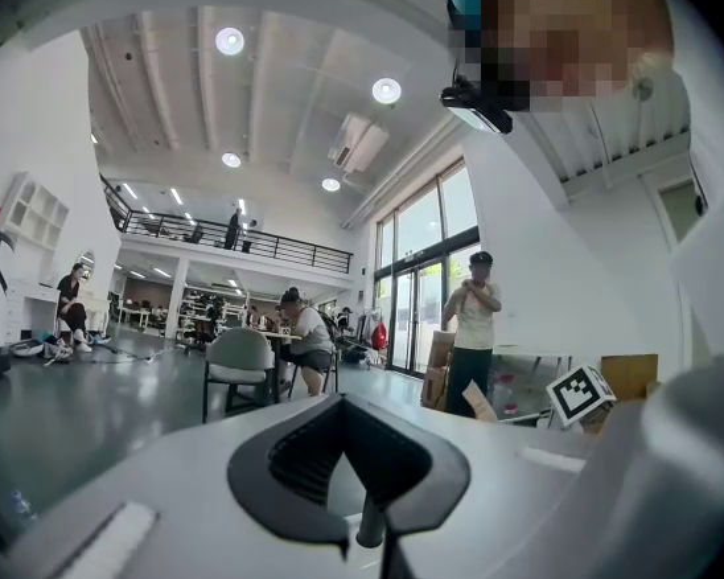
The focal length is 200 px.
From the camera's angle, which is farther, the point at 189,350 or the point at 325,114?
the point at 325,114

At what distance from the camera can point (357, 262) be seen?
6794 millimetres

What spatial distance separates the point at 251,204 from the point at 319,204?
94.41 inches

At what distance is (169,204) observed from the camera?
5.609 m

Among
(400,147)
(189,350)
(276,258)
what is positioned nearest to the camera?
(189,350)

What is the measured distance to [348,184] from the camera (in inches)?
226.63

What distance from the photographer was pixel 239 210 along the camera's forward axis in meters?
6.343

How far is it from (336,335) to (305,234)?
17.402ft

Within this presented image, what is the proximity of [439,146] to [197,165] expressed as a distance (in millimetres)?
7325

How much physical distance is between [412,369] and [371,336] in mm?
1237

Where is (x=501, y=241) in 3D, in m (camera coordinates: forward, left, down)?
(2.564, -1.998, -0.695)

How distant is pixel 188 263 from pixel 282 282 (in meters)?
3.119

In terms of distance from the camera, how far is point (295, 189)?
6459 millimetres

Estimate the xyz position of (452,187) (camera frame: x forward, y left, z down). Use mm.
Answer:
(3938, -1978, -2210)

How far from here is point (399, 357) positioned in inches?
176.09

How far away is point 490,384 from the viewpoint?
1.853m

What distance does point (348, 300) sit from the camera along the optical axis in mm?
6902

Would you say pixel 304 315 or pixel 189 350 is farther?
pixel 189 350

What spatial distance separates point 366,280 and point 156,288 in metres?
7.492

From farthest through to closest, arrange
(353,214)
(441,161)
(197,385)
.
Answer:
(353,214) > (441,161) > (197,385)

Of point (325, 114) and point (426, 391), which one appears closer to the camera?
point (426, 391)

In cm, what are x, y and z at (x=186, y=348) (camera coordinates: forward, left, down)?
(316.4, 362.1, 121.6)

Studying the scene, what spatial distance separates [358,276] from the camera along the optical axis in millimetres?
6503
